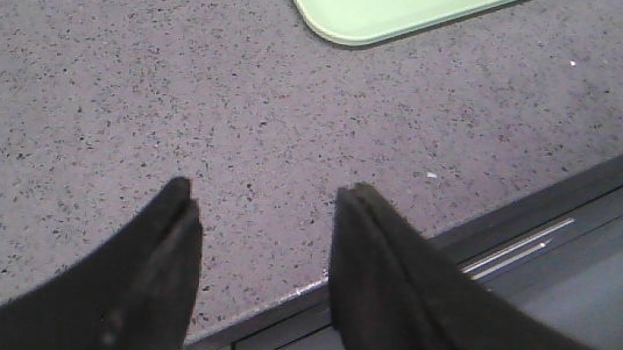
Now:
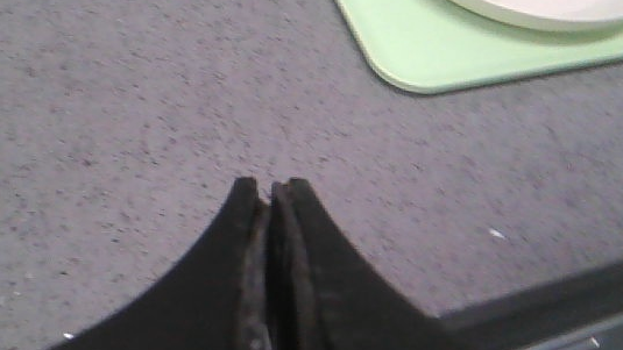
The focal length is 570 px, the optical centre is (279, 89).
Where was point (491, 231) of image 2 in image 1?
[428, 174]
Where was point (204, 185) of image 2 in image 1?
[143, 165]
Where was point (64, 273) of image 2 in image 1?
[6, 271]
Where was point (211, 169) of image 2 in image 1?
[149, 147]
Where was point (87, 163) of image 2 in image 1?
[21, 156]
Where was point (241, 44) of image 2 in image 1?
[173, 14]
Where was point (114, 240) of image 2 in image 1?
[55, 231]
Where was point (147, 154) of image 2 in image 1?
[82, 139]
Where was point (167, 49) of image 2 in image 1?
[96, 27]
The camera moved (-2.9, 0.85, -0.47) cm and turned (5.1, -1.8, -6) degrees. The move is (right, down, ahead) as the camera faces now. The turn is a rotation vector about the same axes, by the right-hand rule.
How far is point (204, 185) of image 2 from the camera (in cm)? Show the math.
Same point in image 1: (143, 165)
Lens distortion: small
Corrected for the turn = (143, 165) rotated by (-5.1, 1.8, 6) degrees = (150, 203)
Parallax in x = 150 − 204 = -54 px
Pixels from centre = 150 − 279 = -129 px
Depth = (focal length × move right − pixels from centre × move ahead) / parallax = (570 × (-2.9) − (-129) × (-0.47)) / (-54) = (-1653 − 60.63) / (-54) = -1713.63 / (-54) = 31.7 cm
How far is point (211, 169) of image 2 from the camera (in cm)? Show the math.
Same point in image 1: (149, 147)
Lens distortion: small
Corrected for the turn = (149, 147) rotated by (-5.1, 1.8, 6) degrees = (158, 185)
Parallax in x = 158 − 211 = -53 px
Pixels from centre = 158 − 279 = -121 px
Depth = (focal length × move right − pixels from centre × move ahead) / parallax = (570 × (-2.9) − (-121) × (-0.47)) / (-53) = (-1653 − 56.87) / (-53) = -1709.87 / (-53) = 32.3 cm
